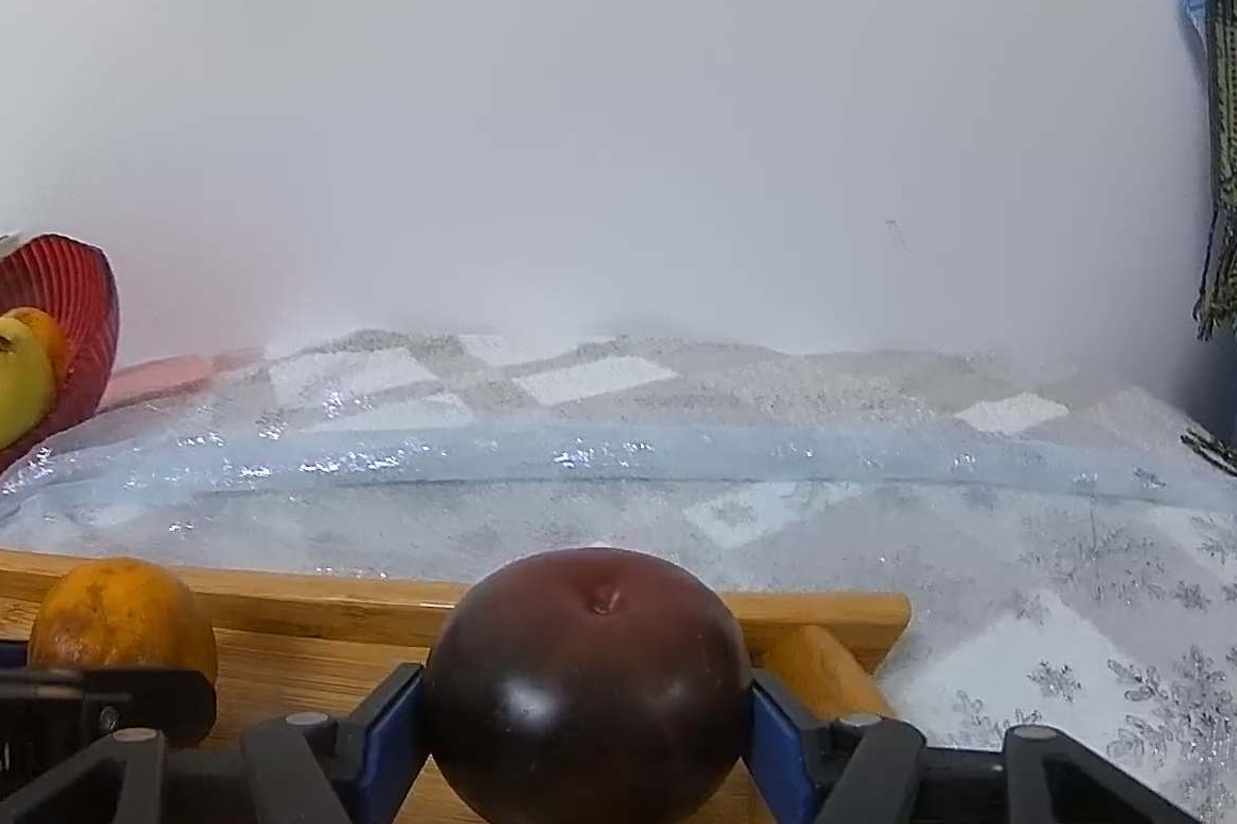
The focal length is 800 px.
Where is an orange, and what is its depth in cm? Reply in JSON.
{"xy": [106, 614], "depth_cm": 16.8}
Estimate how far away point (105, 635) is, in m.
0.164
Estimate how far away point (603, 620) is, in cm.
12.3
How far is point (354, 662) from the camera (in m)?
0.225
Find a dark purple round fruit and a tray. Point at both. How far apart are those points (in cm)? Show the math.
Dark purple round fruit: at (585, 681), depth ≈ 11.6 cm
Tray: at (302, 643), depth ≈ 23.2 cm
Offset across the image ≈ 9.0 cm
Depth offset = 23.2 − 11.6 = 11.6 cm
Distance = √(offset across the image² + depth offset²) = √(9.0² + 11.6²) = 14.7 cm
